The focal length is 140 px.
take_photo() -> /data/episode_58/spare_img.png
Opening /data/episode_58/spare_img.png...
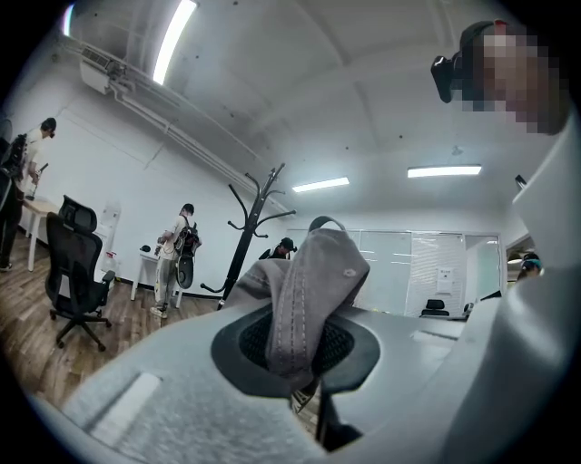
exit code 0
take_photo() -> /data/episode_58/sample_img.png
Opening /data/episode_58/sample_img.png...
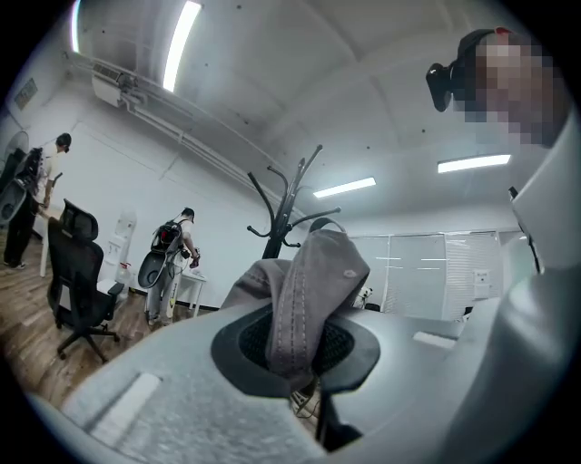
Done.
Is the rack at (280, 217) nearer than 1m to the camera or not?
yep
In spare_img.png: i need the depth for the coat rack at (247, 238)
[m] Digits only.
0.70
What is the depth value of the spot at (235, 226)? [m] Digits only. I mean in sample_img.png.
3.04
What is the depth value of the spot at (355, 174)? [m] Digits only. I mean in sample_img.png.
3.18
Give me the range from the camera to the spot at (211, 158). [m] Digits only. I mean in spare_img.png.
2.39
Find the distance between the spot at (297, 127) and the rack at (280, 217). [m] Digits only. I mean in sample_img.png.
2.88
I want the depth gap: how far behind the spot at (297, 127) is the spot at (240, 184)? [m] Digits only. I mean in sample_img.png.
0.68
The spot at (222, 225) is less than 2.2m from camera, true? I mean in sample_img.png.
nope
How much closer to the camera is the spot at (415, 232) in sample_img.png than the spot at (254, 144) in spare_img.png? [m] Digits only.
0.86
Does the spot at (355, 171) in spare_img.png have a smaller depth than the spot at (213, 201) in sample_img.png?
nope
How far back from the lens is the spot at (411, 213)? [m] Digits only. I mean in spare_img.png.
2.67
